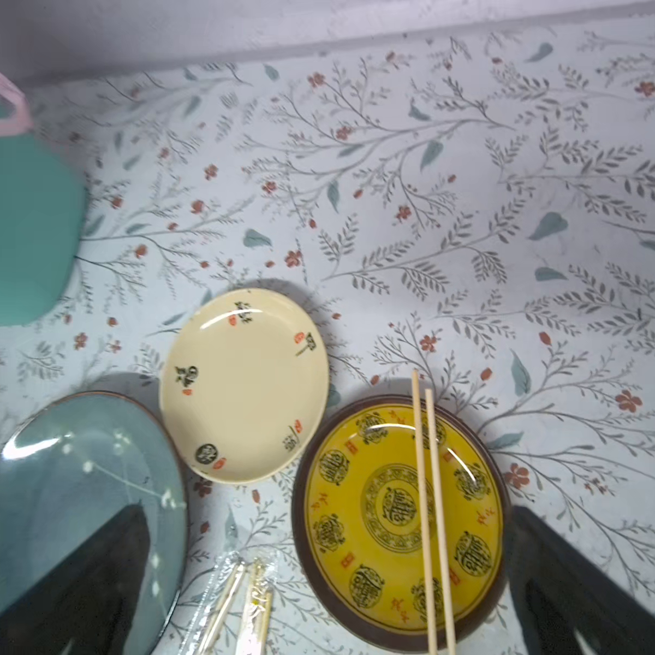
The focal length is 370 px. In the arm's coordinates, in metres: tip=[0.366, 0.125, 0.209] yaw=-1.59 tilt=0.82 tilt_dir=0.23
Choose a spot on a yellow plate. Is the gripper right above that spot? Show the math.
Yellow plate: at (245, 383)
Spot straight below the gripper: (392, 480)
Gap right in the image ≈ -0.125 m
Gap up in the image ≈ 0.071 m
Image right, in the arm's axes = (cos(yaw), sin(yaw)) = (cos(-1.59), sin(-1.59)) = (-0.019, -1.000)
Image up, in the arm's axes = (-sin(yaw), cos(yaw)) = (1.000, -0.019)
Move = gap right * image right + gap up * image up = -0.125 * (-0.019, -1.000) + 0.071 * (1.000, -0.019) = (0.073, 0.124) m
New position = tip + move = (0.366, 0.125) + (0.073, 0.124) = (0.439, 0.249) m
Length of the move = sqrt(0.073^2 + 0.124^2) = 0.144 m
Lined up (within 0.02 m)? 0.144 >= 0.02, so no
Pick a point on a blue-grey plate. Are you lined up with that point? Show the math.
Blue-grey plate: at (88, 458)
Spot straight below the gripper: (392, 480)
Gap right in the image ≈ -0.270 m
Gap up in the image ≈ 0.011 m
Image right, in the arm's axes = (cos(yaw), sin(yaw)) = (cos(-1.59), sin(-1.59)) = (-0.019, -1.000)
Image up, in the arm's axes = (-sin(yaw), cos(yaw)) = (1.000, -0.019)
Move = gap right * image right + gap up * image up = -0.270 * (-0.019, -1.000) + 0.011 * (1.000, -0.019) = (0.016, 0.270) m
New position = tip + move = (0.366, 0.125) + (0.016, 0.270) = (0.382, 0.395) m
Length of the move = sqrt(0.016^2 + 0.270^2) = 0.270 m
Lined up (within 0.02 m)? 0.270 >= 0.02, so no
